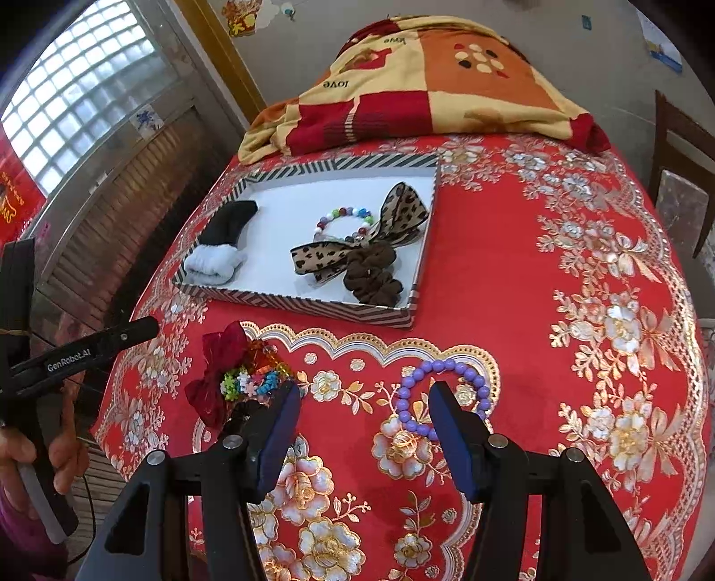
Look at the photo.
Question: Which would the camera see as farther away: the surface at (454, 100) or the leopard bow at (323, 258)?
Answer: the surface at (454, 100)

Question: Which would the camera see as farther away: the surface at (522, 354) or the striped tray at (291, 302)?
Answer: the striped tray at (291, 302)

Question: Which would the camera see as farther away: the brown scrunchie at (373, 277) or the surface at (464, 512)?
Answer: the brown scrunchie at (373, 277)

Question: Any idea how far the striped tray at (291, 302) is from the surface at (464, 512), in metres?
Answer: 0.227m

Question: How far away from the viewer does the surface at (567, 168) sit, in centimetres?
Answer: 27.3cm

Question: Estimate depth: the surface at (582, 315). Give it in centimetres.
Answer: 18.8cm

